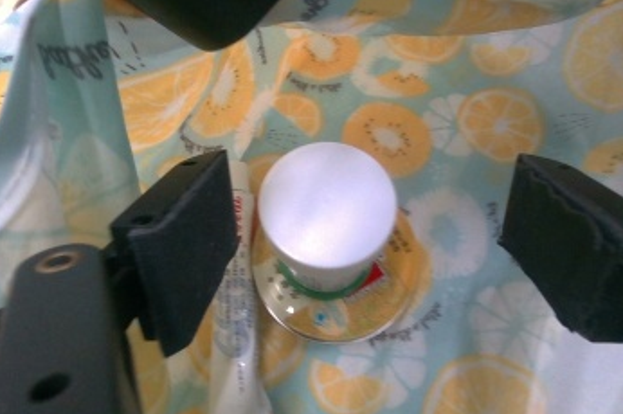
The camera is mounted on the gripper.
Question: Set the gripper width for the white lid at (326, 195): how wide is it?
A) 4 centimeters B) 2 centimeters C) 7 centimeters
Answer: A

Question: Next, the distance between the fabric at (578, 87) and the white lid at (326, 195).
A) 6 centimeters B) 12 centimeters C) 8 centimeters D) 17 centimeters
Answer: D

